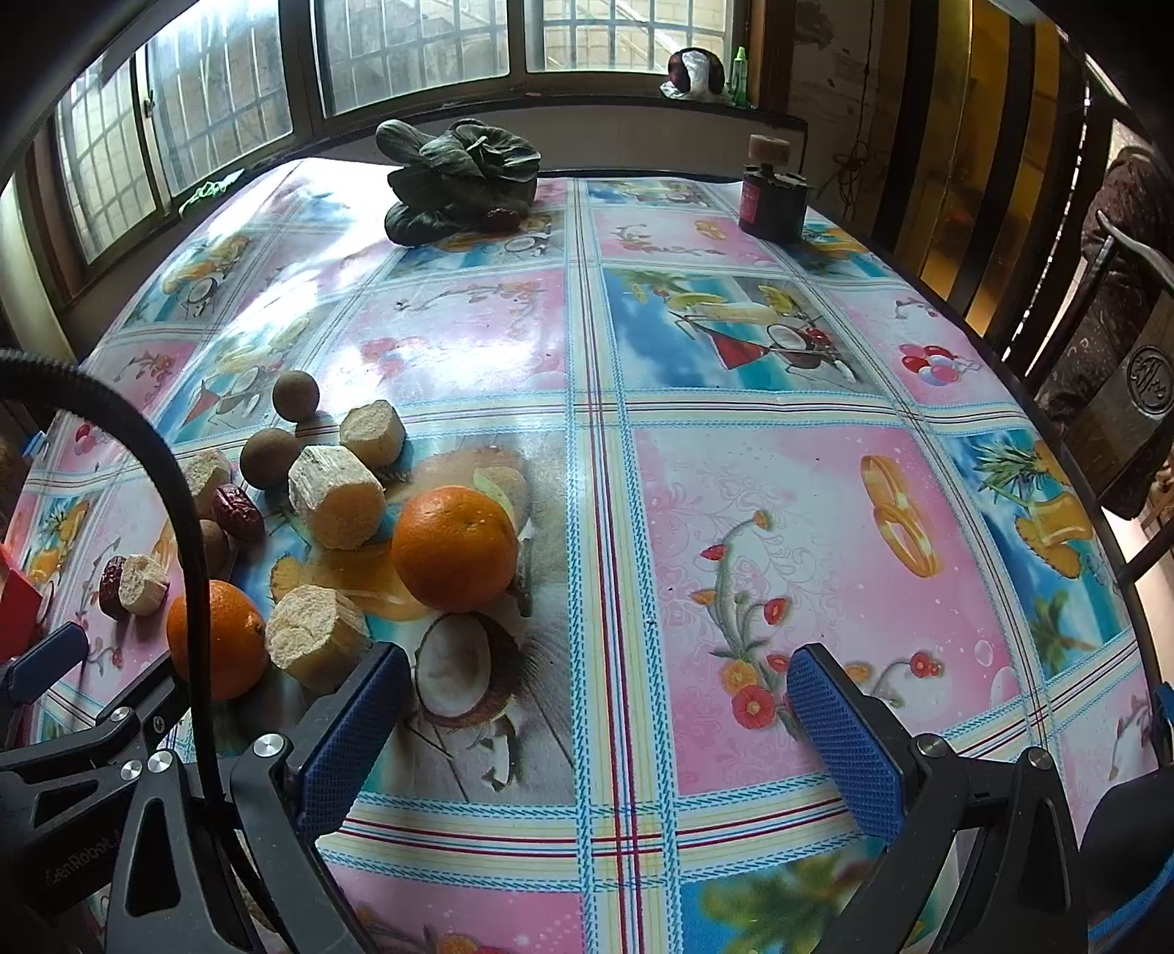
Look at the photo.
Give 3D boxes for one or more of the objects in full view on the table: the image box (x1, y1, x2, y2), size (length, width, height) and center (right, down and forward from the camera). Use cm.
1. orange fruit: [391, 486, 518, 613]; [3.0, 2.9, 2.6]; [-3.4, 2.2, 11.5] cm
2. beige cut root chunk: [288, 445, 385, 550]; [3.0, 2.5, 2.5]; [-8.0, 0.7, 13.0] cm

